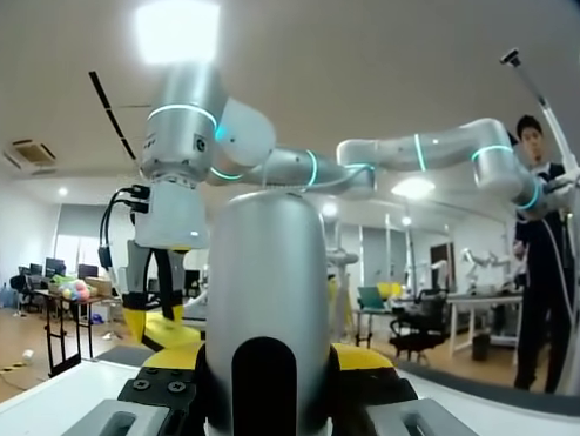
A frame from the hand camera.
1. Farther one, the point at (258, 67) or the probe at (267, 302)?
the point at (258, 67)
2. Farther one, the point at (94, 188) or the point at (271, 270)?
the point at (94, 188)
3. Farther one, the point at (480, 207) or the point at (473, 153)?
the point at (480, 207)
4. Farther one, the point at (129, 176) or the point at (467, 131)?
the point at (129, 176)
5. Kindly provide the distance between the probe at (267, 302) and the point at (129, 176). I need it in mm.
~4328 millimeters
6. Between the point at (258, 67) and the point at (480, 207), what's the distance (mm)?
~5279 millimeters
